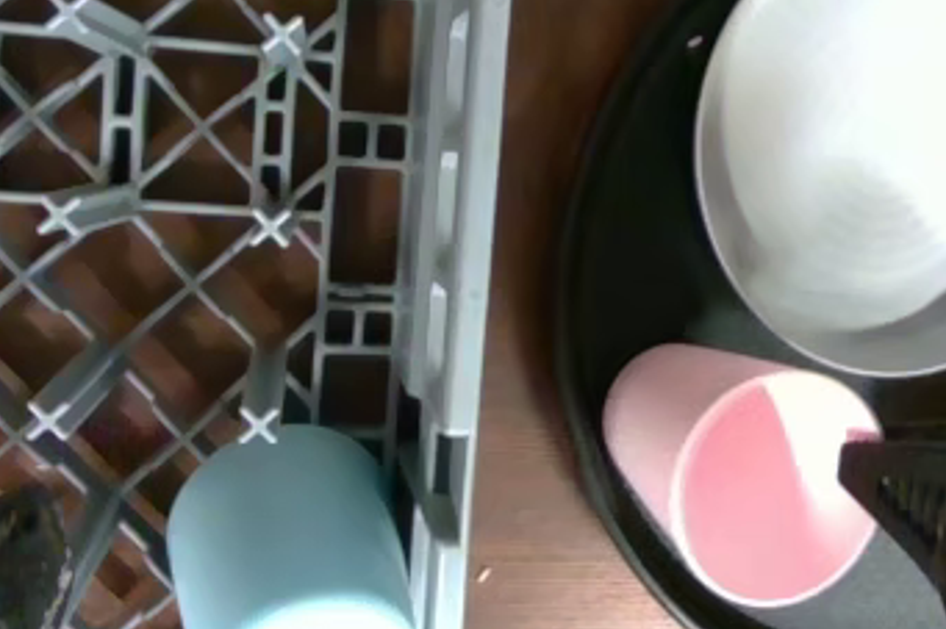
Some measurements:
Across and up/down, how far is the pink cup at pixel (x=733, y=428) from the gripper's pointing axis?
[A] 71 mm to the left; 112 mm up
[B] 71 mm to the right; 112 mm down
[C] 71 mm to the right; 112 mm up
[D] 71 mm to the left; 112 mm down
B
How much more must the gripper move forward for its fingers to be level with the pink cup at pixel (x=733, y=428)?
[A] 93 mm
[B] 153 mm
B
